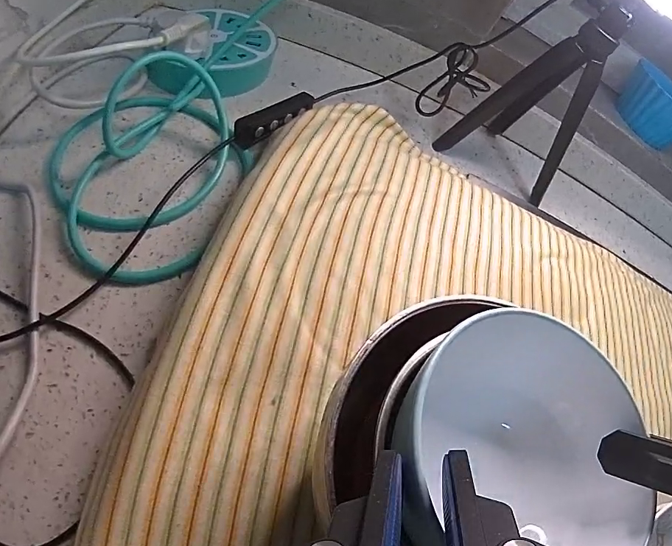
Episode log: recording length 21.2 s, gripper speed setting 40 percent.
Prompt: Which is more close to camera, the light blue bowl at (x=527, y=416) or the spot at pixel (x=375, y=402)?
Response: The spot at pixel (x=375, y=402)

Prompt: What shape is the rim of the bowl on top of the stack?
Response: Round

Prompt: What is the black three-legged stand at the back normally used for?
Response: Holding a camera or light steady

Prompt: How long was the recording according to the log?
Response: 21.2 s

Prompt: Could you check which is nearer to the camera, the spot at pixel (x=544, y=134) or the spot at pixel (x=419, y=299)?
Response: The spot at pixel (x=419, y=299)

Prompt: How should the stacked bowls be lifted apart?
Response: Gently, one at a time from the top

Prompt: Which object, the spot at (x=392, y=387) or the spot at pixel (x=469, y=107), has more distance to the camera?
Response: The spot at pixel (x=469, y=107)

